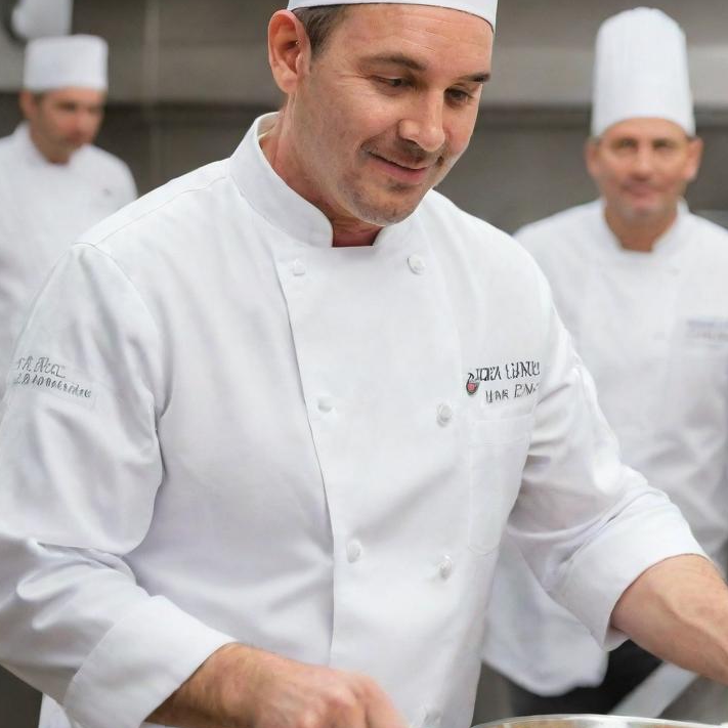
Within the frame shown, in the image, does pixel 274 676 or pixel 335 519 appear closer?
pixel 274 676

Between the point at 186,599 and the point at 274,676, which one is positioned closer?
the point at 274,676

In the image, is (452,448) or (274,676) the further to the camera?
(452,448)

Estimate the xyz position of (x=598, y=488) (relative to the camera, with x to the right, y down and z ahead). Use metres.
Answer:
(0.25, 0.13, 1.69)

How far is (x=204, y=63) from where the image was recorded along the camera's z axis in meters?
5.38

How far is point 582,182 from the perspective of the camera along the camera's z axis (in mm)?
5156

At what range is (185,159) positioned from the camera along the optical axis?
5.60m

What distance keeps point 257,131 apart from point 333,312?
8.5 inches

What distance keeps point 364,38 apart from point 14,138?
11.3 ft

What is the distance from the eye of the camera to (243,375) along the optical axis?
1482mm

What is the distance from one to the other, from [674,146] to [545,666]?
110cm

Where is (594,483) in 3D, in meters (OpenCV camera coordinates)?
(0.25, 0.13, 1.69)

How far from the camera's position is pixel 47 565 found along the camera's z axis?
4.46 feet

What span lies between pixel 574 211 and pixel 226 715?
95.7 inches

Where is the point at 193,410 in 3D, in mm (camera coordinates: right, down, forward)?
(-156, 42, 1455)

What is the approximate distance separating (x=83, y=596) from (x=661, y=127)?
2.21 metres

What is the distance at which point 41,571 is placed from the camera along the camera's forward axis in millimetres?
1361

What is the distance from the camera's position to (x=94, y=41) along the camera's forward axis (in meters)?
4.71

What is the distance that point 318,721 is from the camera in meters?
1.17

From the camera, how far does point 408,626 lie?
1519 millimetres

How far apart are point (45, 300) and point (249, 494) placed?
26cm
